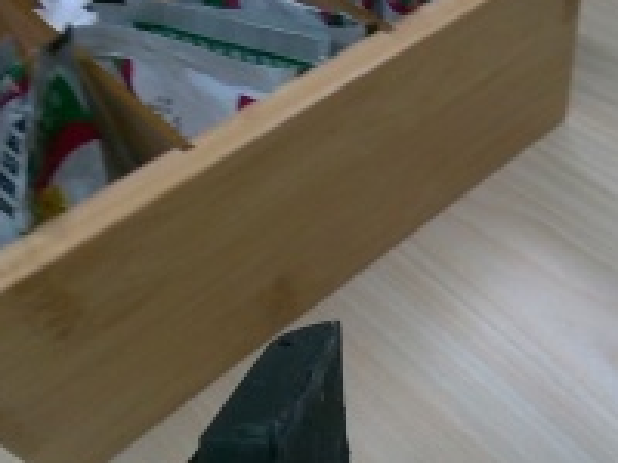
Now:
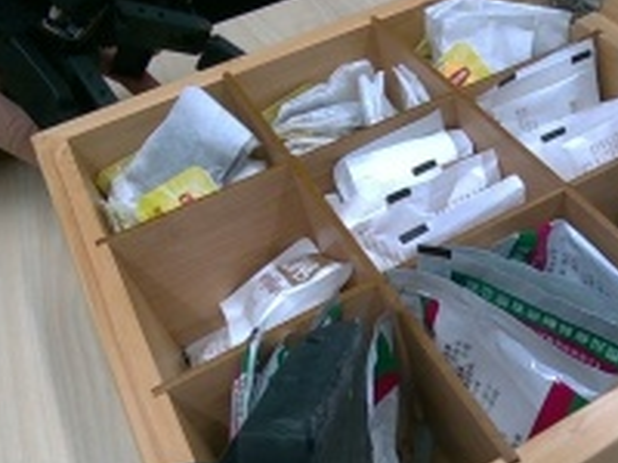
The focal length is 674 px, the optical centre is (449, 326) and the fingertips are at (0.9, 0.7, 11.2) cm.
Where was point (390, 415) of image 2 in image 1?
[96, 168]
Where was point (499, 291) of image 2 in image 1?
[183, 33]
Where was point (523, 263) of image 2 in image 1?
[204, 6]
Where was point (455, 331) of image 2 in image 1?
[154, 87]
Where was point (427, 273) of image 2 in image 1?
[109, 24]
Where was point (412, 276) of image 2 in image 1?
[94, 31]
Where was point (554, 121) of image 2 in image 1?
out of view
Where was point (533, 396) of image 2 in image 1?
[219, 115]
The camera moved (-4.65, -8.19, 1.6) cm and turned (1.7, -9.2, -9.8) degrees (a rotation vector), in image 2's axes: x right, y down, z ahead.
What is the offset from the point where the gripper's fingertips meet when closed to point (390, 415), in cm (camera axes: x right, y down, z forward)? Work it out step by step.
Same point in image 1: (96, 168)
Lens distortion: small
Corrected for the turn = (96, 168) rotated by (-1.7, 9.2, 9.8) degrees = (253, 153)
Parallax in y = 153 - 415 = -262 px
Pixels from centre = 153 - 326 = -173 px
Depth = (focal length × move down - pixels from centre × move ahead) / parallax = (674 × (-8.19) - (-173) × 1.6) / (-262) = (-5520.06 - (-276.8)) / (-262) = -5243.26 / (-262) = 20.0 cm
Right of the camera = (x - centre x) × depth / focal length = (390 - 449) × 20.0 / 674 = -1.8 cm
Down from the camera = (y - centre y) × depth / focal length = (415 - 326) × 20.0 / 674 = 2.6 cm
From the fingertips = (right, down, depth) - fingertips = (-1.8, 2.6, 20.0) - (0.9, 0.7, 11.2) = (-2.7, 1.9, 8.8) cm
Between the fingers? no
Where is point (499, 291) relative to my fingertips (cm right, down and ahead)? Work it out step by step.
Same point in image 1: (183, 33)
Lens distortion: small
Corrected for the turn = (183, 33) rotated by (-1.7, 9.2, 9.8) degrees = (352, 38)
Parallax in y = 38 - 291 = -253 px
Pixels from centre = 38 - 326 = -288 px
Depth = (focal length × move down - pixels from centre × move ahead) / parallax = (674 × (-8.19) - (-288) × 1.6) / (-253) = (-5520.06 - (-460.8)) / (-253) = -5059.26 / (-253) = 20.0 cm
Right of the camera = (x - centre x) × depth / focal length = (499 - 449) × 20.0 / 674 = 1.5 cm
Down from the camera = (y - centre y) × depth / focal length = (291 - 326) × 20.0 / 674 = -1.0 cm
From the fingertips = (right, down, depth) - fingertips = (1.5, -1.0, 20.0) - (0.9, 0.7, 11.2) = (0.6, -1.7, 8.8) cm
Between the fingers? no
